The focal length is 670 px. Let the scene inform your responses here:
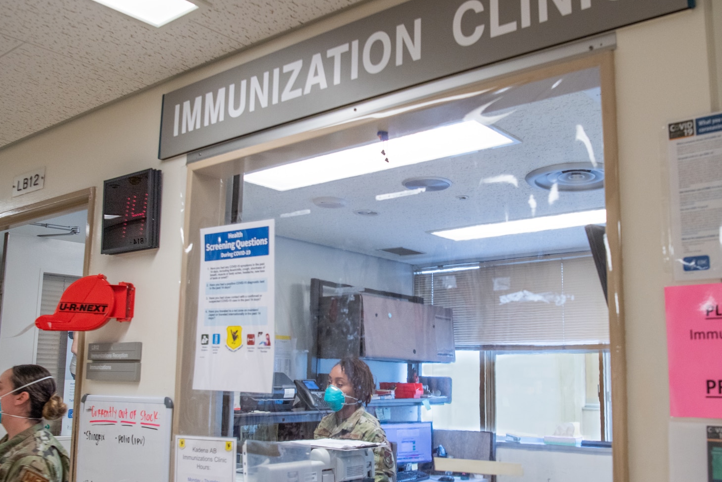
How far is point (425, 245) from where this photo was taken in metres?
2.72

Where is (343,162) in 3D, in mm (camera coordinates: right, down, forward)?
(-60, -285, 2454)

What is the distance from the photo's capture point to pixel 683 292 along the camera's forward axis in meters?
1.20

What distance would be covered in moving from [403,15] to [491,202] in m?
0.95

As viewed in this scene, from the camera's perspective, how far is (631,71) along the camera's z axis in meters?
1.34

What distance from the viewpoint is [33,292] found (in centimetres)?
368

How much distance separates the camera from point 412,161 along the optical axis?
248 centimetres

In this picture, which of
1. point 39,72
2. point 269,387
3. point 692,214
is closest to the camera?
point 692,214

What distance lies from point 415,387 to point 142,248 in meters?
1.08

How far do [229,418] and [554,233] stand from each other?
1202 millimetres

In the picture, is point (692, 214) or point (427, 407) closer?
point (692, 214)

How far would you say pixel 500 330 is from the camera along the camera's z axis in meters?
2.26

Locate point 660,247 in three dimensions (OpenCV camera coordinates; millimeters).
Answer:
(574, 13, 1247)

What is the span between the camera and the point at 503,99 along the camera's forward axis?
5.22 ft

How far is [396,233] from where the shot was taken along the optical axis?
2.80 m

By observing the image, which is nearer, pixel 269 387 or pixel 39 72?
pixel 269 387

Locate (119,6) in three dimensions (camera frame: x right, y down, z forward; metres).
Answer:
(-0.67, -0.66, 1.95)

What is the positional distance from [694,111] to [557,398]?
44.1 inches

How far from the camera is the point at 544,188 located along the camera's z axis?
84.9 inches

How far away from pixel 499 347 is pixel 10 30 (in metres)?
1.84

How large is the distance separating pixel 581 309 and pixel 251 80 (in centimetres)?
123

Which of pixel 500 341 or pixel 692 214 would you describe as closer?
pixel 692 214

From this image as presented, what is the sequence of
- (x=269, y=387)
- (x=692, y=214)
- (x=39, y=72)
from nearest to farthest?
(x=692, y=214)
(x=269, y=387)
(x=39, y=72)
